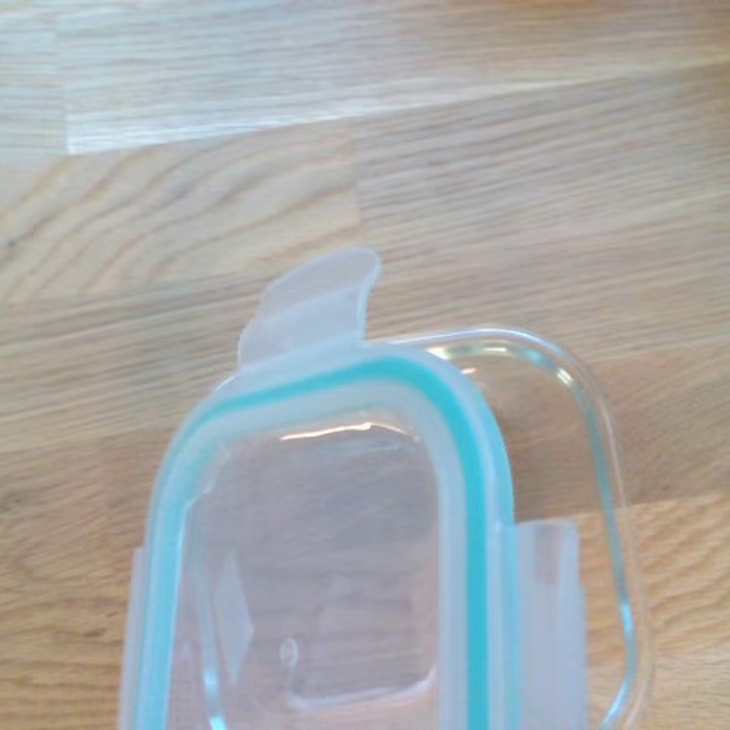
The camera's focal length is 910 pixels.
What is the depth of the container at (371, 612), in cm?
31.5
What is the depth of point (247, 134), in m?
0.33
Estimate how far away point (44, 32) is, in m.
0.34
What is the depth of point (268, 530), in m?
0.31
